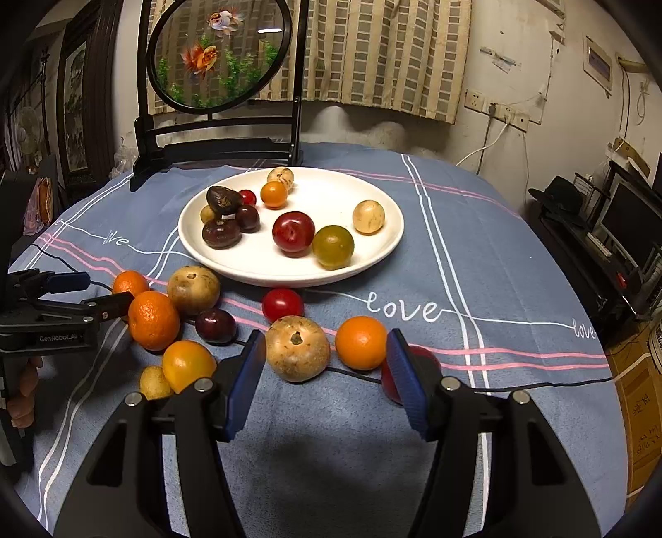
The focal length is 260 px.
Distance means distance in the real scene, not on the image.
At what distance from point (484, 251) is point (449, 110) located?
0.75 metres

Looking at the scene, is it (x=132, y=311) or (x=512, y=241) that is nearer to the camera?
(x=132, y=311)

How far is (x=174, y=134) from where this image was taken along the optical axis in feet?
3.33

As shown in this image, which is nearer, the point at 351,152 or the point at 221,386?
the point at 221,386

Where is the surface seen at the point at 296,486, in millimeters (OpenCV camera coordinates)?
(-18, 123, 105)

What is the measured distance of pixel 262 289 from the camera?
22.0 cm

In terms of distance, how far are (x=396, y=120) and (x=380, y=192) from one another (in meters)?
0.80

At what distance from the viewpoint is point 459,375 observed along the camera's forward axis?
0.530 feet

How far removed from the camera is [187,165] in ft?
1.53

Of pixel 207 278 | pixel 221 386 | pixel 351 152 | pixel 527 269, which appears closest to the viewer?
pixel 221 386

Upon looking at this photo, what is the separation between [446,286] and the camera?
0.764ft

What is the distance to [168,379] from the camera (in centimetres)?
12.6

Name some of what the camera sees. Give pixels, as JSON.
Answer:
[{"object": "fruit-laden plate", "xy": [372, 256]}]

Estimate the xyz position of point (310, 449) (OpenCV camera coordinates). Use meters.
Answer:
(-0.010, 0.107, 0.125)

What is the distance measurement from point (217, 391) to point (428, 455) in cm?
13.3

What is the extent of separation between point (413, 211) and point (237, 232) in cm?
23.3

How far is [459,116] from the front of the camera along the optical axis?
2.672 ft

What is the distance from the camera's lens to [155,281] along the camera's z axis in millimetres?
214
